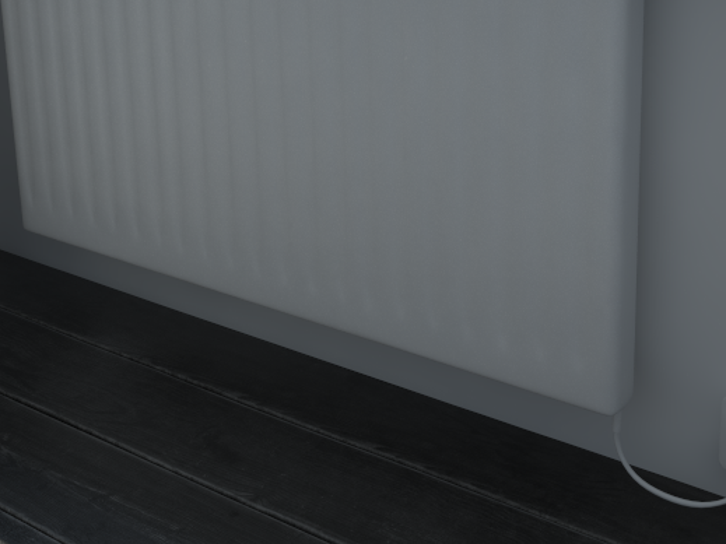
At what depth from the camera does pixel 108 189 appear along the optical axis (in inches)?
70.7

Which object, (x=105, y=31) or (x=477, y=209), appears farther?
(x=105, y=31)

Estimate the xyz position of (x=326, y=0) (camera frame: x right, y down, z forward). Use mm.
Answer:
(-41, -321, 1447)

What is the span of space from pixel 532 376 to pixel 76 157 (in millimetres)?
759

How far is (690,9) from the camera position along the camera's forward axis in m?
1.30

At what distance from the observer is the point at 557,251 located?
54.7 inches

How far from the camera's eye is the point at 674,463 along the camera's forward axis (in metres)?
1.52

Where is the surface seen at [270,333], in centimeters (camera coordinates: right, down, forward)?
(-13, 9, 183)

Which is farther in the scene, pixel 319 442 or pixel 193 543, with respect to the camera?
pixel 319 442

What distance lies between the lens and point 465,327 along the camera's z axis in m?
1.51

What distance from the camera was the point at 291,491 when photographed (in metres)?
1.50

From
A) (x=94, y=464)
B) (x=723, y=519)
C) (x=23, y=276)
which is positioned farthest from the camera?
(x=23, y=276)

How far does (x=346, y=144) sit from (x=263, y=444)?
1.28ft

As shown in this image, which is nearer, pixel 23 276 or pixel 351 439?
pixel 351 439

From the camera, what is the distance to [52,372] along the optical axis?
5.78ft

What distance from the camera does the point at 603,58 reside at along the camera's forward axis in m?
1.27

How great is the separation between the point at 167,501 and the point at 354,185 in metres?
0.43

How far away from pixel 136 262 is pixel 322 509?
52 cm

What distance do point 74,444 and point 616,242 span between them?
0.72 metres

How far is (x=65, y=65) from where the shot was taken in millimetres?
1759

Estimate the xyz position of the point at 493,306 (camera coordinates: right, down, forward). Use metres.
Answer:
(0.15, 0.04, 1.47)

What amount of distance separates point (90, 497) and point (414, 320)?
437 mm

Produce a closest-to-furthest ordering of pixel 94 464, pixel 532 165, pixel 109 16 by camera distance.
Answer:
pixel 532 165, pixel 94 464, pixel 109 16
